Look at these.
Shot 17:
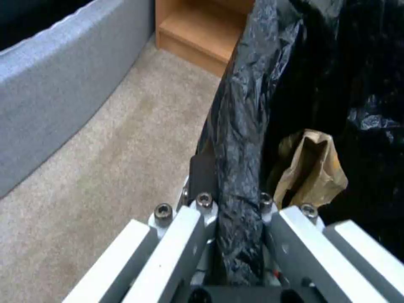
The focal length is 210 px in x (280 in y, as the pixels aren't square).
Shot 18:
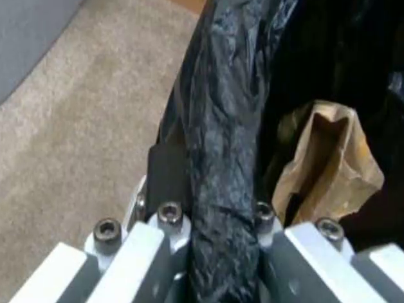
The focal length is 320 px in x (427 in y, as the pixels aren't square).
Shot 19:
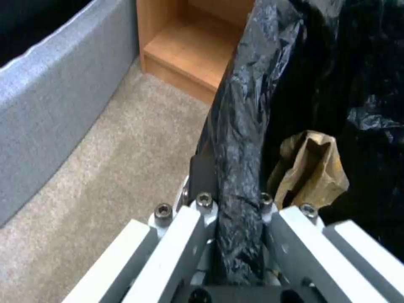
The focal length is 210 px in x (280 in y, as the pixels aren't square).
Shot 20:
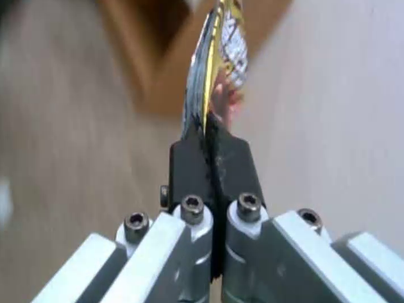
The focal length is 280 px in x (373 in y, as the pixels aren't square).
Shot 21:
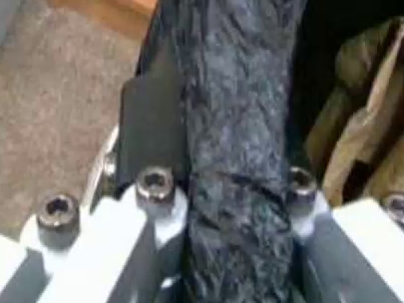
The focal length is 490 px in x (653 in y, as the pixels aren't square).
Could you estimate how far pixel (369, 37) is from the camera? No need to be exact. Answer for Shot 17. Approx. 16 centimeters
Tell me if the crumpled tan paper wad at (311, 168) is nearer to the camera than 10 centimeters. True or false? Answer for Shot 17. False
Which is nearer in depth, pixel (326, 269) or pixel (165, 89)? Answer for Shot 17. Pixel (326, 269)
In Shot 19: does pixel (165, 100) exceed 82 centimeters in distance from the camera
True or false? False
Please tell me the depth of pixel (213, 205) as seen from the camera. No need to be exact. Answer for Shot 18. Approx. 10 centimeters
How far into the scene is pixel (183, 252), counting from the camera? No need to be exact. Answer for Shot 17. Approx. 7 centimeters
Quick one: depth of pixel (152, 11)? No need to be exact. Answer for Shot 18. Approx. 69 centimeters
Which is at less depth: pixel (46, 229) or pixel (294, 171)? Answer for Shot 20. Pixel (46, 229)
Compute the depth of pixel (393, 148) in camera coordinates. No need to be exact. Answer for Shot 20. Approx. 71 centimeters
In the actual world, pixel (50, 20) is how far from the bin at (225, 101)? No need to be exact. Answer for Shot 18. Approx. 55 centimeters
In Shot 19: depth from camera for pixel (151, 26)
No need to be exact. Approx. 62 centimeters
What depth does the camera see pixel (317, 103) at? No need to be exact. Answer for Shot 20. Approx. 81 centimeters
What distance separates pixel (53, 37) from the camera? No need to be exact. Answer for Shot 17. Approx. 41 centimeters
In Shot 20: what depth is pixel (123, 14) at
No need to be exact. Approx. 89 centimeters
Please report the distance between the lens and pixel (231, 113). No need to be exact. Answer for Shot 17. Approx. 11 centimeters
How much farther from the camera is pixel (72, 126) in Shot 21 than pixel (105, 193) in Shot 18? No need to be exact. 15 centimeters
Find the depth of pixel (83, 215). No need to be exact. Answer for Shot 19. Approx. 43 centimeters
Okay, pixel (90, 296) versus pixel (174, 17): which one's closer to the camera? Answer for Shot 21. Pixel (90, 296)
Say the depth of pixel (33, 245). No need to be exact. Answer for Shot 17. Approx. 39 centimeters
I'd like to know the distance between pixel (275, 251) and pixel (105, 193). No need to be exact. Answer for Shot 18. Approx. 41 centimeters
